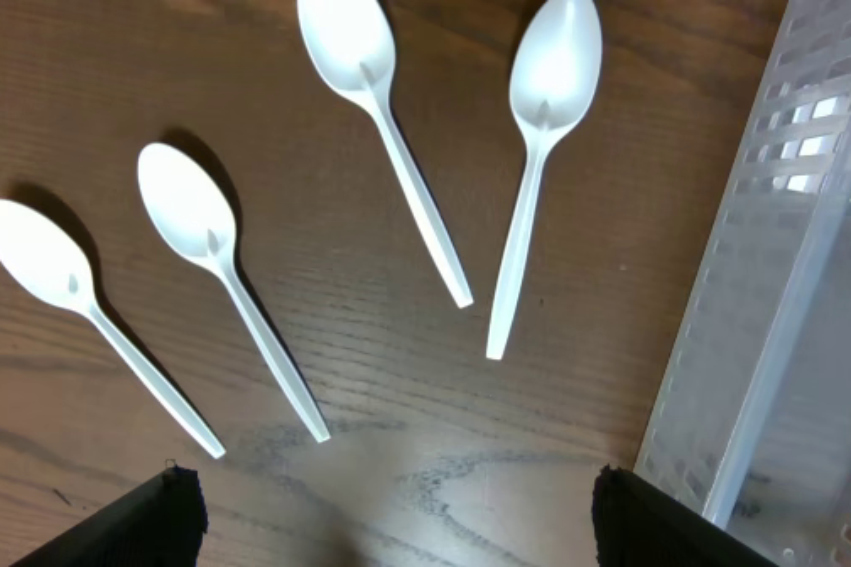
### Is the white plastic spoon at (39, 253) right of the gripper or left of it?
left

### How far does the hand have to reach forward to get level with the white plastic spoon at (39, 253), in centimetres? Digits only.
18.2

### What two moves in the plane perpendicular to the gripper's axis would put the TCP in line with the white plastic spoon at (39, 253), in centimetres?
left by 17.4 and down by 2.4

